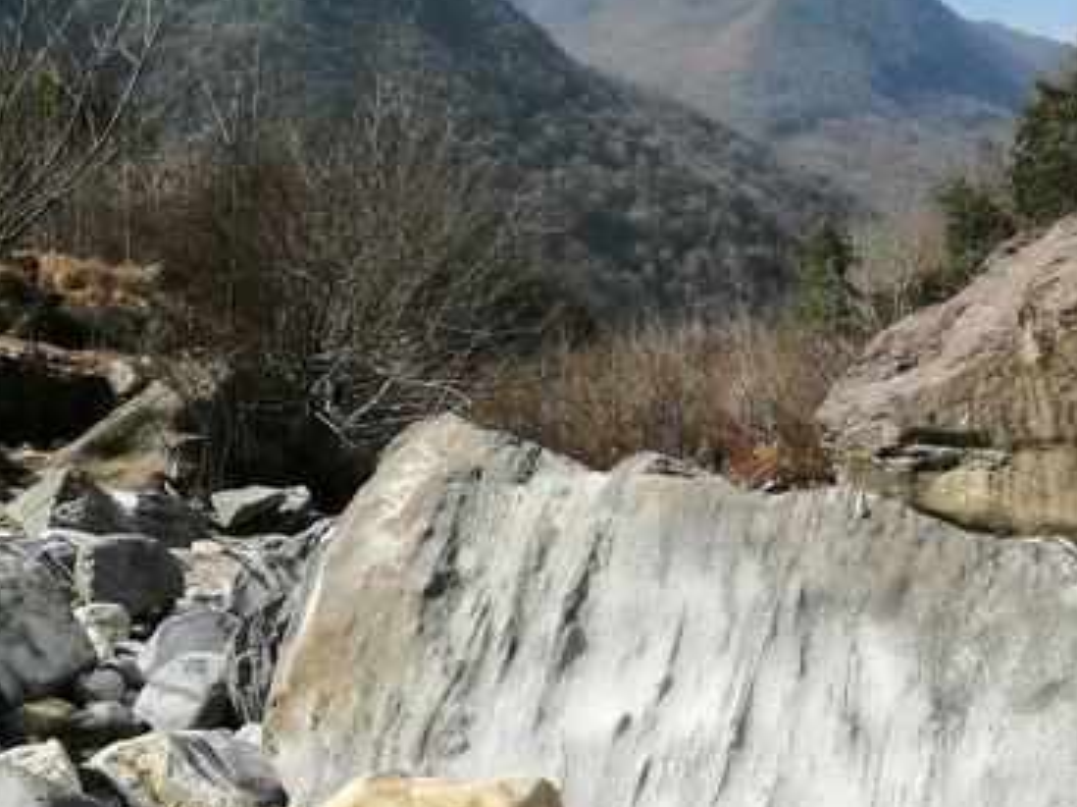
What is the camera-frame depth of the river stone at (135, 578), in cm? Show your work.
Opposite edges: (72, 580), (184, 580)
Physical size across the line of sight: about 36.5 cm
Size in pixels = 184 - 72 = 112 px
Focal length: about 1860 px
Distance from the camera = focal length * physical size / size in pixels = 1860 * 36.5 / 112 = 606.2 cm
